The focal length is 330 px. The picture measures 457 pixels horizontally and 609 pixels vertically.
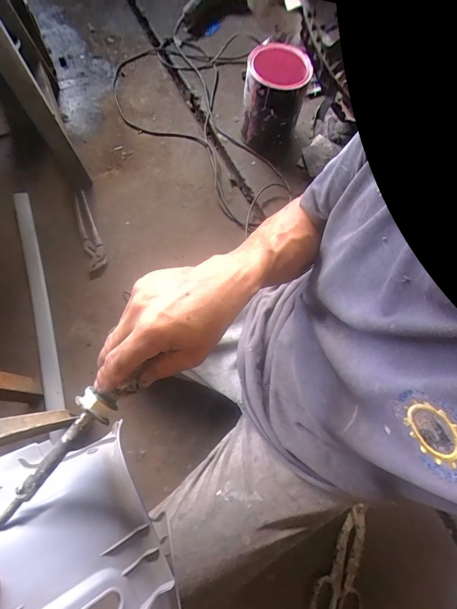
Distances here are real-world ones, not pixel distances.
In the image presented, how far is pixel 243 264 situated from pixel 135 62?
44.61 inches

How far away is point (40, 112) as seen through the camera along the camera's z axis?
0.737m

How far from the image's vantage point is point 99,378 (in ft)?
0.851

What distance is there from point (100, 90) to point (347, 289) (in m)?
1.072

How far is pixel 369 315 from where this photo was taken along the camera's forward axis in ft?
0.916

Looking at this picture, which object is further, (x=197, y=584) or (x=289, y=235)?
(x=197, y=584)

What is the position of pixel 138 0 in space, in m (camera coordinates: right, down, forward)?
(-0.313, -1.053, 1.139)

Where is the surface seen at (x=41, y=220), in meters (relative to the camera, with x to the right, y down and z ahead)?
(-0.490, -0.221, 0.862)

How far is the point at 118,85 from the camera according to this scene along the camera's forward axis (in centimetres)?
101.6

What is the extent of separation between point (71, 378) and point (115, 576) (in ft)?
1.759

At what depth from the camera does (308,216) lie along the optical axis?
1.275 ft

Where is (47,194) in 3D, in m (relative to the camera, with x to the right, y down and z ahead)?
(-0.478, -0.290, 0.868)

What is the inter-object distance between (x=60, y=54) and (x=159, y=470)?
1.249 m

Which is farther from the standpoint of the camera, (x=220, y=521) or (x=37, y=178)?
(x=37, y=178)

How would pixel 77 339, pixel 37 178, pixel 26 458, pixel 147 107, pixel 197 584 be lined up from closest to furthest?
1. pixel 26 458
2. pixel 197 584
3. pixel 77 339
4. pixel 37 178
5. pixel 147 107

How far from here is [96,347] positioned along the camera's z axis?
75.2 cm

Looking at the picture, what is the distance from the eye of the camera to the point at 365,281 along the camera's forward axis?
0.290 meters

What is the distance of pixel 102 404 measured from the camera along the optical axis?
0.884 feet

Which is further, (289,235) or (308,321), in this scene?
(308,321)

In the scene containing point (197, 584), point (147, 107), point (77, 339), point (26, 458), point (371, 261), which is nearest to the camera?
point (371, 261)

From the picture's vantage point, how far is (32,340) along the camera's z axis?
0.809 m

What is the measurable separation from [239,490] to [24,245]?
0.809 meters

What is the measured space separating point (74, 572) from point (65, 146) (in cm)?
88.1
